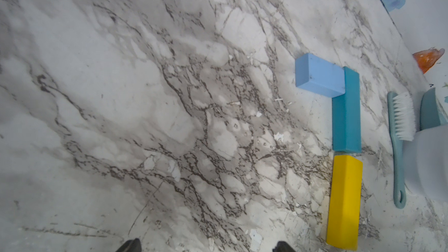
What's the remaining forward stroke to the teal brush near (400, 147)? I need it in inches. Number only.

6.6

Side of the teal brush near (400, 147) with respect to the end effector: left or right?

right

